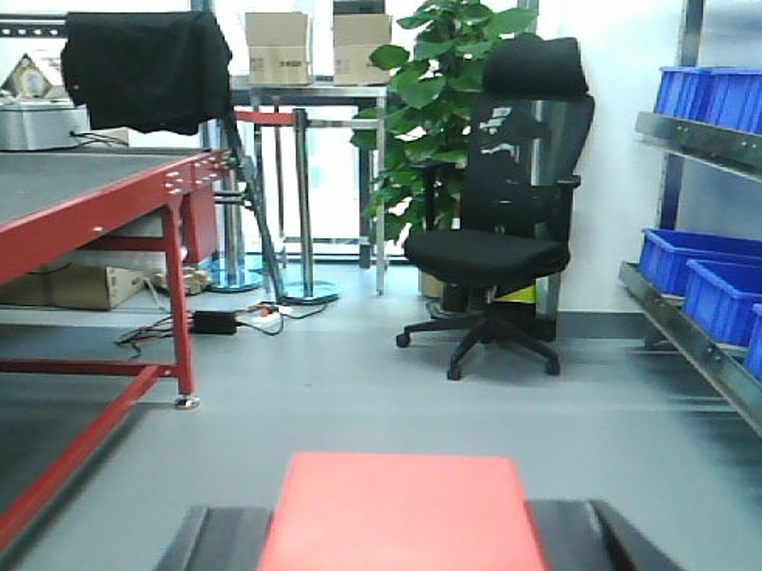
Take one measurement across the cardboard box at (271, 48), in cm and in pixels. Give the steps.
Physical span ≈ 26.2 cm
Endpoints: (248, 48), (308, 48)
Span in the image = 308 - 248 = 60 px
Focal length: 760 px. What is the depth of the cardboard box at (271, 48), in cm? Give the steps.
Distance = focal length · physical span / span in the image = 760 · 26.2 / 60 = 331.9 cm
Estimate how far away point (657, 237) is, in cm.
255.8
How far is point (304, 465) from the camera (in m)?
0.102
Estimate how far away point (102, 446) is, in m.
2.247
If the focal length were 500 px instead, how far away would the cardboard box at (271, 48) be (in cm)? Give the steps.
Distance = focal length · physical span / span in the image = 500 · 26.2 / 60 = 218.3 cm
